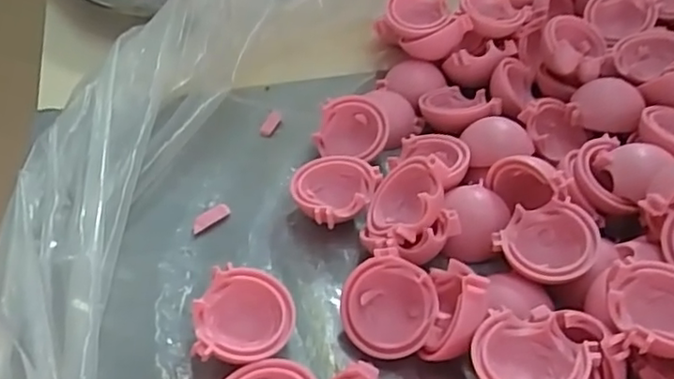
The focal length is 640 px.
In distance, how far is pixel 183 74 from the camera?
25.3 centimetres

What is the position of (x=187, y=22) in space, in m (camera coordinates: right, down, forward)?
(-0.061, -0.068, 0.264)

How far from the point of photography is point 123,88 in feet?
0.809

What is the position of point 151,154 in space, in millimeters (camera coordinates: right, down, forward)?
(-68, -13, 235)

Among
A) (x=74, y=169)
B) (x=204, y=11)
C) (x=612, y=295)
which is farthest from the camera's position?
(x=204, y=11)

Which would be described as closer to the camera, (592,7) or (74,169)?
(74,169)

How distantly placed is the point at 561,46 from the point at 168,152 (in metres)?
0.164

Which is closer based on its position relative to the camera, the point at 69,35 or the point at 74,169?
the point at 74,169

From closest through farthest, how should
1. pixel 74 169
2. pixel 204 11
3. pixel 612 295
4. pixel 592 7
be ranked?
pixel 612 295 < pixel 74 169 < pixel 204 11 < pixel 592 7

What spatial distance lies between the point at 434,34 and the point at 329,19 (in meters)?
0.055

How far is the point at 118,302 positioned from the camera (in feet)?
0.674

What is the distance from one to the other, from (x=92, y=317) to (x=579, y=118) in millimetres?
191

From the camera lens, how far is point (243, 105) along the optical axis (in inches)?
11.01

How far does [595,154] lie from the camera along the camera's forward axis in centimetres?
22.6

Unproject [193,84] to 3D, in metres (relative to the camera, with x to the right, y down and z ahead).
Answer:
(-0.056, -0.041, 0.252)

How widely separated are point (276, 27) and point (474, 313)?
170mm

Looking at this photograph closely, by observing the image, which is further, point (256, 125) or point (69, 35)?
point (69, 35)

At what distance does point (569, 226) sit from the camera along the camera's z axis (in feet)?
0.690

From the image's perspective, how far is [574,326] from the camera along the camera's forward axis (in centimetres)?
17.7

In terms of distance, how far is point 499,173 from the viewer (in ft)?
0.743

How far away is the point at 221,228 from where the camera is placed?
0.750 ft

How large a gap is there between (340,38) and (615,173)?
0.145 metres

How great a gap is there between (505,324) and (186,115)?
0.464ft
